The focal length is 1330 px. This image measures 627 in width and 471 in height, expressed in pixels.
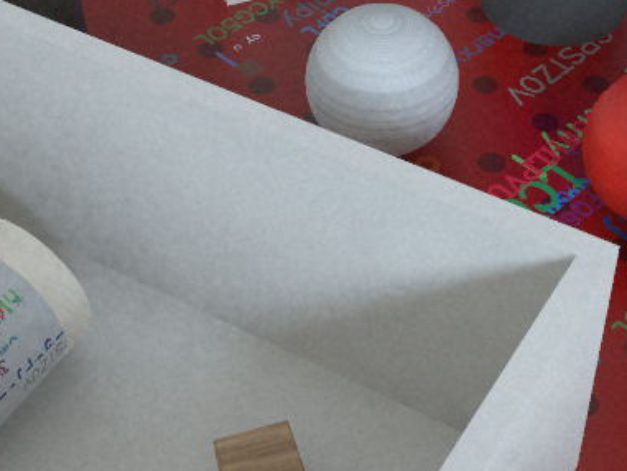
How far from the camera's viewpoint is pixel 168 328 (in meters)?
0.531

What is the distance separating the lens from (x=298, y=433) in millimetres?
494

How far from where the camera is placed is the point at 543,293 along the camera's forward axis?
1.354ft

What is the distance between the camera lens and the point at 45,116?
50.3cm

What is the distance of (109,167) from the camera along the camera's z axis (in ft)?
1.648

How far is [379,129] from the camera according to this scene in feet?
1.828
